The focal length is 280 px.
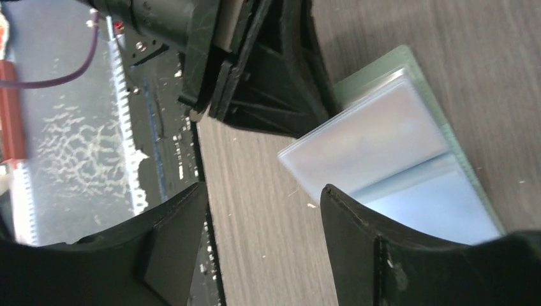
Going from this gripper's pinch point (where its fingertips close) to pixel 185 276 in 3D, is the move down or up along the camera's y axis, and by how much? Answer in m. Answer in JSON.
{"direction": "down", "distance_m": 0.032}

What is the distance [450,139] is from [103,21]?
1.454 feet

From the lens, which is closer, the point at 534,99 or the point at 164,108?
the point at 534,99

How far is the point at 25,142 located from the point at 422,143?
0.694m

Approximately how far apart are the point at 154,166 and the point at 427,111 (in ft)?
0.951

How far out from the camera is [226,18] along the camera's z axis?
124mm

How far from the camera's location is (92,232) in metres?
0.422

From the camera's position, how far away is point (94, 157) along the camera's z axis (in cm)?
40.8

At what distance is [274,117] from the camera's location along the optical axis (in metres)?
0.180

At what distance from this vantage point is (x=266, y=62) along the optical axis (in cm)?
14.4

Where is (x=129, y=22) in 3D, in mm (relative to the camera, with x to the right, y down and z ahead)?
(-71, -69, 140)

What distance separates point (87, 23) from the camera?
1.333 feet

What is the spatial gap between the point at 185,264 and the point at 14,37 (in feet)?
2.333

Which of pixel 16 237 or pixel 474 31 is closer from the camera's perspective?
pixel 474 31

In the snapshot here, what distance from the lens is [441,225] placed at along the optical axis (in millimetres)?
176

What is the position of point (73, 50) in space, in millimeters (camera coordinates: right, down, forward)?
(-306, -167, 431)

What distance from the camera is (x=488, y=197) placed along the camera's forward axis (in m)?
0.168

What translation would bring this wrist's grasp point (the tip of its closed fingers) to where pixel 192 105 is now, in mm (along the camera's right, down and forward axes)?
(-39, -47, 6)

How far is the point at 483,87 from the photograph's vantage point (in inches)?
6.58

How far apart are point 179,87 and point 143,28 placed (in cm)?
17.1

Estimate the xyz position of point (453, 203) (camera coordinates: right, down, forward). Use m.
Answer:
(0.117, 0.029, 0.171)

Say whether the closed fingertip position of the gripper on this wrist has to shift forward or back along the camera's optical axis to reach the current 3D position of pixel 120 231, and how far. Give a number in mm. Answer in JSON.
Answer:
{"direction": "back", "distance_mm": 67}

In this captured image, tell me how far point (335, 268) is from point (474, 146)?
0.125 meters

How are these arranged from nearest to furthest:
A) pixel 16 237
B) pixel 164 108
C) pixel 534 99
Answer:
pixel 534 99 < pixel 164 108 < pixel 16 237

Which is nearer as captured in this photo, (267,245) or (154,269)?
(154,269)

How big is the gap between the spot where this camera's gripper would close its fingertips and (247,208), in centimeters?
12.2

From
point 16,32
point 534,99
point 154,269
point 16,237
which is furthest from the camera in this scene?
point 16,237
